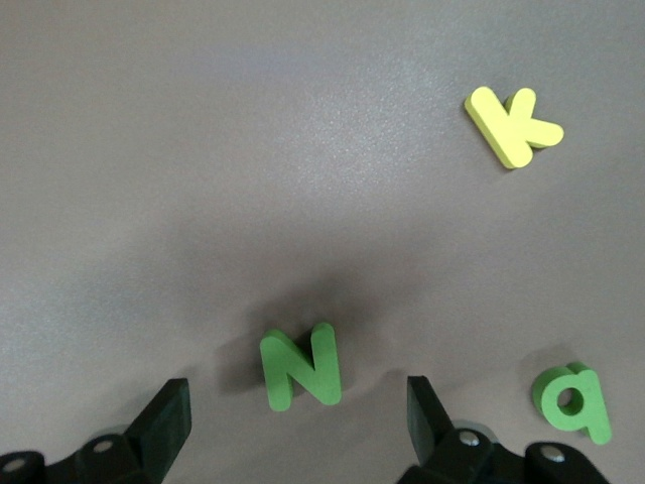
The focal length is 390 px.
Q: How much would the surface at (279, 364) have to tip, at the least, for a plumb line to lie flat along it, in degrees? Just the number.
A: 87
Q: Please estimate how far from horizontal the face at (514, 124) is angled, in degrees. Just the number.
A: 1
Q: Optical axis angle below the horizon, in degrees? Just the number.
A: 84
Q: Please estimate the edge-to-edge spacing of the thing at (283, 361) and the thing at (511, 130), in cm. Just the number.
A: 9
